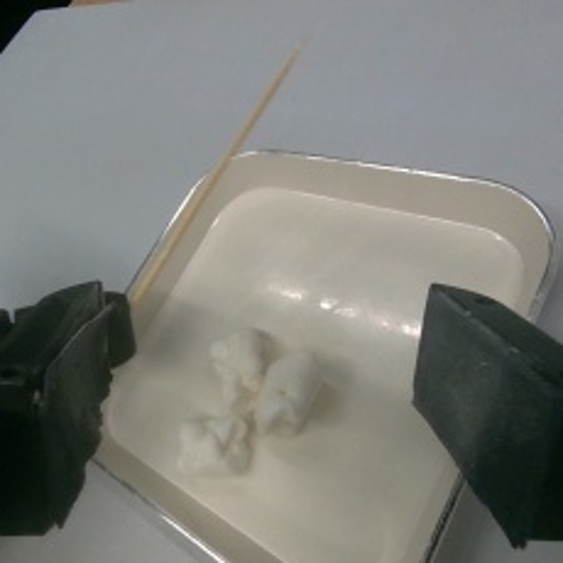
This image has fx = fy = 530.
[INFO] width of the white marshmallow @ <292, 385>: 18 millimetres
[INFO] sensor-to-white marshmallow @ <292, 385> distance: 175 millimetres
[INFO] the white marshmallow @ <292, 385> length estimate: 30 millimetres
